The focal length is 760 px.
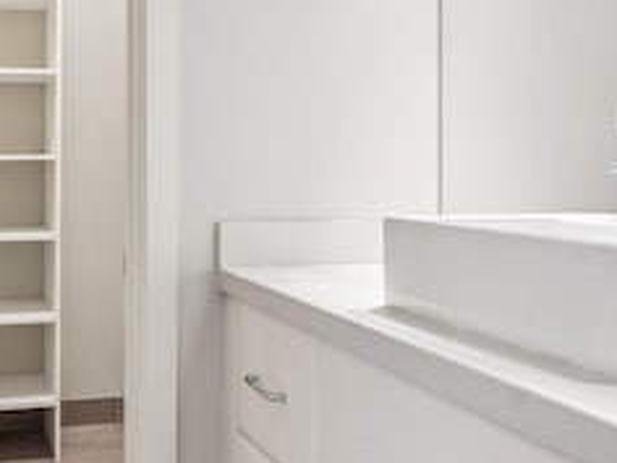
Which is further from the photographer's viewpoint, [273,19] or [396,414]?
[273,19]

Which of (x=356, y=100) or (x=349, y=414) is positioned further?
(x=356, y=100)

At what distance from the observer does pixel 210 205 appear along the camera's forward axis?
61.5 inches

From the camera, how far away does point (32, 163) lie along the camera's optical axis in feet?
9.44

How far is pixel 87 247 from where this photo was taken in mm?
2953

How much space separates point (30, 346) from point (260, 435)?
70.7 inches

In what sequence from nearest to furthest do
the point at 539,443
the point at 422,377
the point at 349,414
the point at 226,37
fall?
the point at 539,443 → the point at 422,377 → the point at 349,414 → the point at 226,37

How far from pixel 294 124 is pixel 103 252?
5.30ft

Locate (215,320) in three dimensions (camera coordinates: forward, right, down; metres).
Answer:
(1.59, -0.20, 0.18)

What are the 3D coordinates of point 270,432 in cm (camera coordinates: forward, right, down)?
(138, -8, 35)

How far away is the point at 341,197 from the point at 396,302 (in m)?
0.52

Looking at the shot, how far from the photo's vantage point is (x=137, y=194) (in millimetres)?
1516

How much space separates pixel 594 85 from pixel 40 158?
6.29 feet

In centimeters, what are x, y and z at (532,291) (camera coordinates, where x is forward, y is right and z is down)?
(91, 23, 6)

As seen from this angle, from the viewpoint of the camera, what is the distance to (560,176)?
4.47 ft

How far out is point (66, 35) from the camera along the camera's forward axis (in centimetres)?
284

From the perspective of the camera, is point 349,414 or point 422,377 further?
point 349,414

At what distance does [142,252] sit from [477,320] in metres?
0.74

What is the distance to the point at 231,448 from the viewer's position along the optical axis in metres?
1.58

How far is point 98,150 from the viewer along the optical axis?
116 inches

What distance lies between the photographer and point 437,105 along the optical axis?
171 centimetres

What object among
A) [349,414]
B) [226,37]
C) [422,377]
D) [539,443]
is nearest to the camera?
[539,443]

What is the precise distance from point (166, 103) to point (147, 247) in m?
0.29
